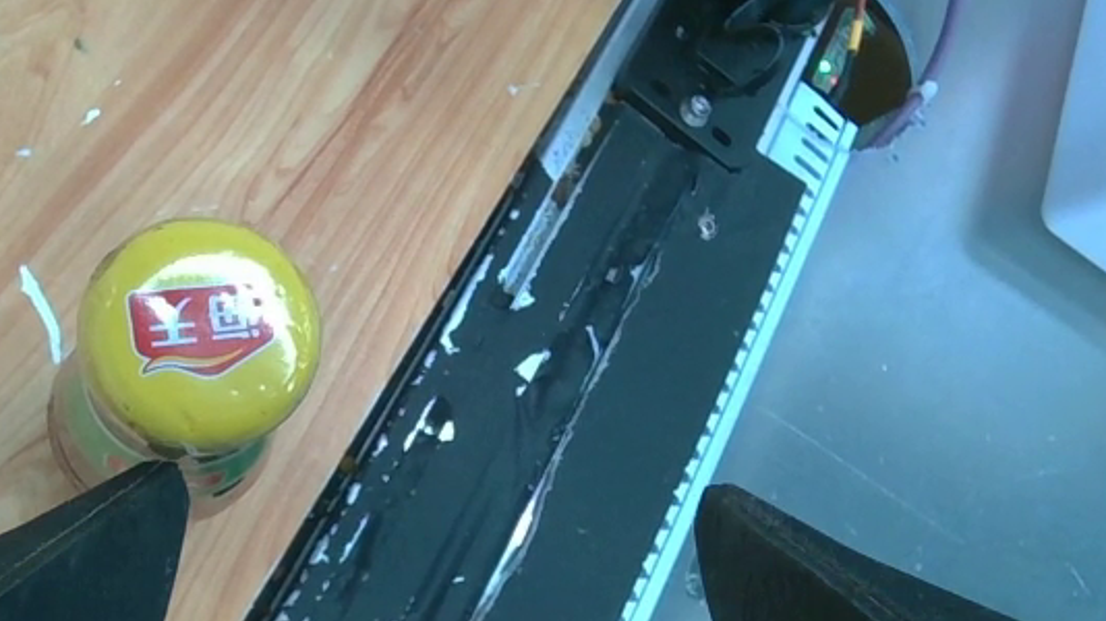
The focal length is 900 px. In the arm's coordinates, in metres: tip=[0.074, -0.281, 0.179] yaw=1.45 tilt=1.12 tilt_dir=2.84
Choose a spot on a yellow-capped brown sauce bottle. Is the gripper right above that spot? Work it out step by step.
Yellow-capped brown sauce bottle: at (195, 336)
Going straight down, the gripper lands at: (272, 534)
Gap right in the image ≈ -0.042 m
Gap up in the image ≈ 0.017 m
Image right, in the arm's axes = (cos(yaw), sin(yaw)) = (cos(1.45), sin(1.45)) = (0.121, 0.993)
Image up, in the arm's axes = (-sin(yaw), cos(yaw)) = (-0.993, 0.121)
Move = gap right × image right + gap up × image up = -0.042 × (0.121, 0.993) + 0.017 × (-0.993, 0.121) = (-0.022, -0.040) m
New position = tip + move = (0.074, -0.281) + (-0.022, -0.040) = (0.052, -0.321) m
Length of the move = √((-0.022)² + (-0.040)²) = 0.046 m
Lined up (within 0.02 m)? 0.046 ≥ 0.02, so no
